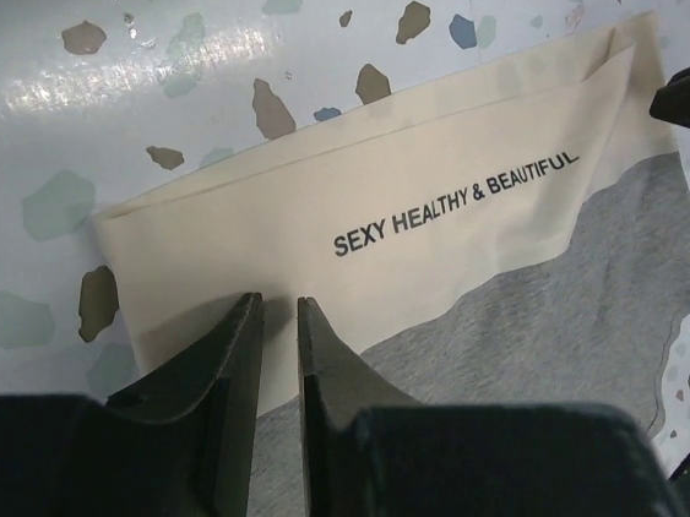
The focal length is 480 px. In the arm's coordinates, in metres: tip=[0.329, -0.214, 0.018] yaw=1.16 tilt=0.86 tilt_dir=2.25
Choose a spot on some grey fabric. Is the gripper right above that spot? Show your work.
Grey fabric: at (580, 326)
Where the gripper would land: (270, 300)
Error right in the image ≈ 0.182 m
Error up in the image ≈ -0.038 m
Image right, in the arm's axes = (cos(yaw), sin(yaw)) = (cos(1.16), sin(1.16)) = (0.399, 0.917)
Image up, in the arm's axes = (-sin(yaw), cos(yaw)) = (-0.917, 0.399)
Move = error right * image right + error up * image up = 0.182 * (0.399, 0.917) + (-0.038) * (-0.917, 0.399) = (0.107, 0.152) m
Target = tip + move = (0.329, -0.214) + (0.107, 0.152) = (0.436, -0.062) m
Distance to move = sqrt(0.107^2 + 0.152^2) = 0.186 m
Lined up (within 0.02 m)? 0.186 >= 0.02, so no
